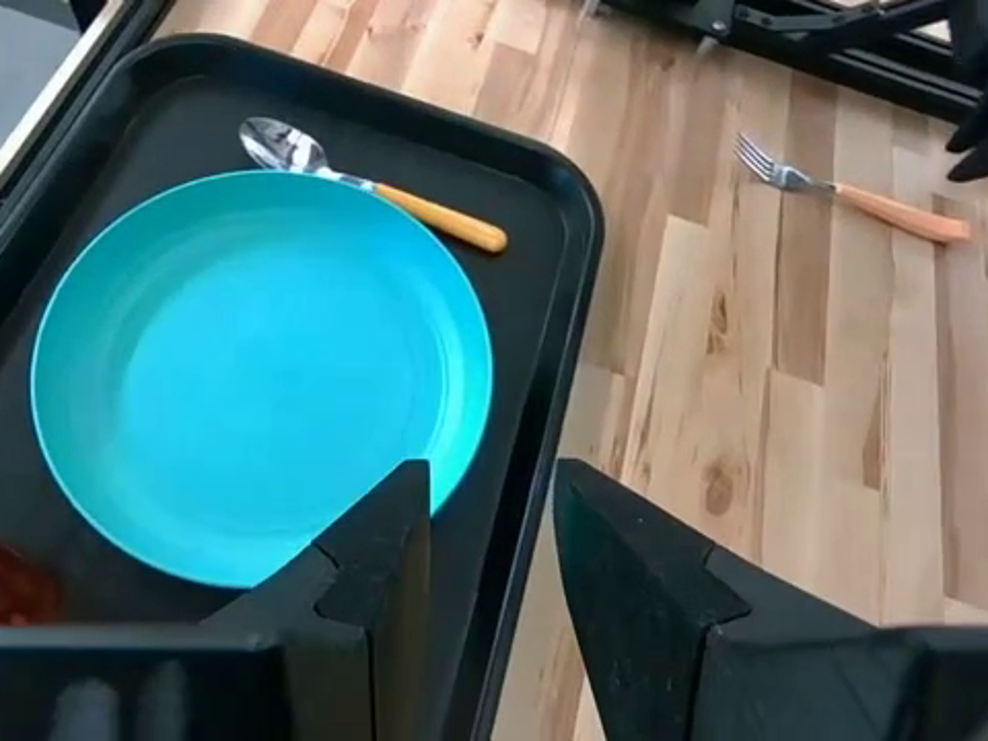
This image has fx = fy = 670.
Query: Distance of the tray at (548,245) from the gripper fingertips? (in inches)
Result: 15.4 inches
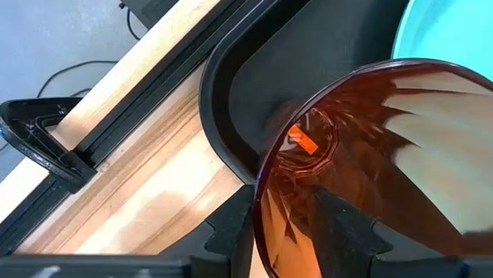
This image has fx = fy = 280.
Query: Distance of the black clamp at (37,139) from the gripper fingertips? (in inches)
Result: 7.7 inches
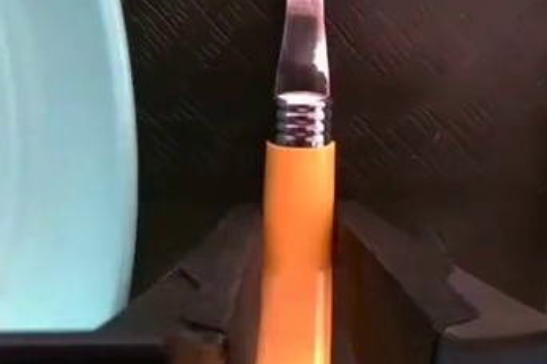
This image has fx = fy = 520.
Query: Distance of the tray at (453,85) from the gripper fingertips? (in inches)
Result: 1.7 inches
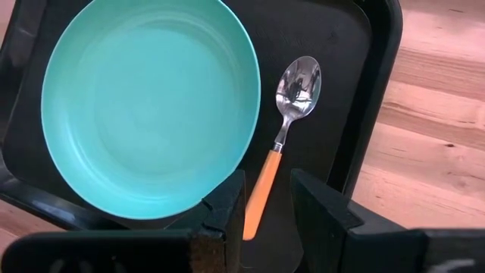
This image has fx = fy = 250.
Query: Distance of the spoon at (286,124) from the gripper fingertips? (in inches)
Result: 6.0 inches
